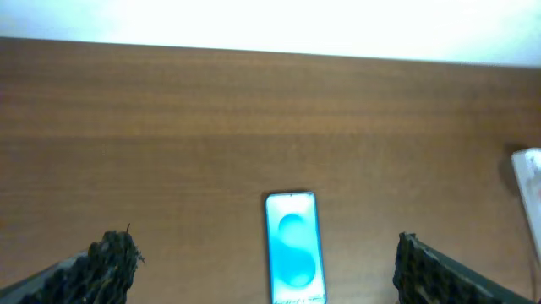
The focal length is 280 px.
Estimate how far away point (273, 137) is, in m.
0.43
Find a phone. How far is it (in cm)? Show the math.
Position in the image: (296, 260)
Opposite edges: (269, 250), (320, 246)
Span in the image = √((320 - 269)² + (250 - 246)²) = 51 px
Real span ≈ 7.5 cm
Distance = focal length · real span / span in the image = 280 · 7.5 / 51 = 41.2 cm
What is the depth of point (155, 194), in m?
0.38
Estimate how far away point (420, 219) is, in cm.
44.6
